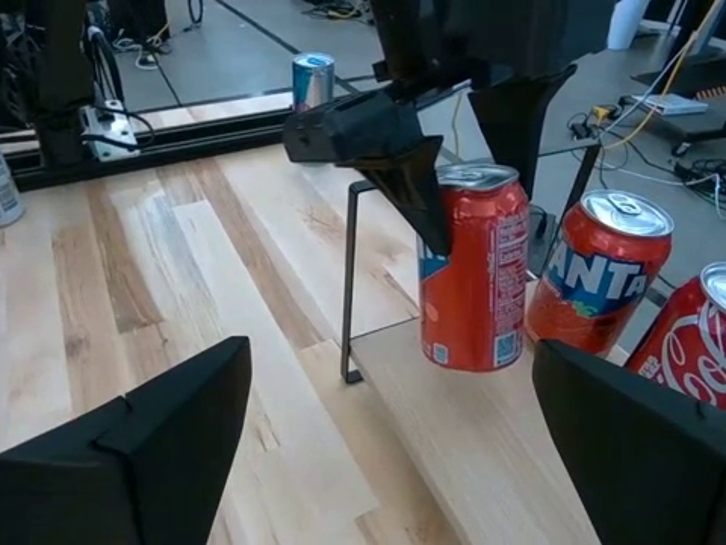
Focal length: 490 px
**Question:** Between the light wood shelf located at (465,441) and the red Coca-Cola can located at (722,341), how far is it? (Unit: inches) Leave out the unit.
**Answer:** 6.1

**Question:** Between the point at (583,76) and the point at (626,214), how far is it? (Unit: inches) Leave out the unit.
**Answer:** 154.9

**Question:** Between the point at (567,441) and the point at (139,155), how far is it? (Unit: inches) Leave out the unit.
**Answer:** 26.6

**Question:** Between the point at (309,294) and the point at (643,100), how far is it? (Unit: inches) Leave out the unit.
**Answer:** 124.3

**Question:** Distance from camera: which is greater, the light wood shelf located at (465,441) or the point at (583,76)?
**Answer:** point at (583,76)

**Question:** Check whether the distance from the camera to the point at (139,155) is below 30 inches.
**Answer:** Yep.

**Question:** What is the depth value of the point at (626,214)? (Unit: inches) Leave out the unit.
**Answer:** 12.4

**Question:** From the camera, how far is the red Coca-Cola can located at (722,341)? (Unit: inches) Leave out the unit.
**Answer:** 10.4

